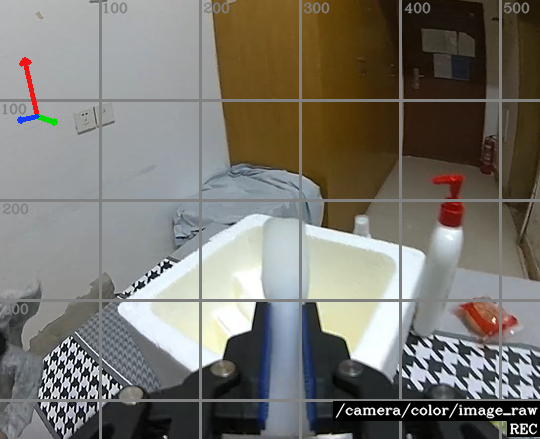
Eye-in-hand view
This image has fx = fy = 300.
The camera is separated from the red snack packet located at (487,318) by 0.297 meters.
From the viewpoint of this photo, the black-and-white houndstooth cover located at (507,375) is 0.237 meters away.
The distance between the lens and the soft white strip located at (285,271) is 0.132 meters.
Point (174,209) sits 1.427 meters from the camera.
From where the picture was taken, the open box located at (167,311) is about 0.218 meters away.
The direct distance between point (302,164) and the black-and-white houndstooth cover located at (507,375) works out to 1.346 meters.
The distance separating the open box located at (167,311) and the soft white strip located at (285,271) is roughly 0.132 meters.
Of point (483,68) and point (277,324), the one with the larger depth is point (483,68).
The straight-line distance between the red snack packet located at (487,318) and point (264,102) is 1.389 meters.
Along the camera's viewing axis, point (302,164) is 1.498 meters out.
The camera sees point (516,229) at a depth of 1.790 meters.
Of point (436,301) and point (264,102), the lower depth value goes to point (436,301).
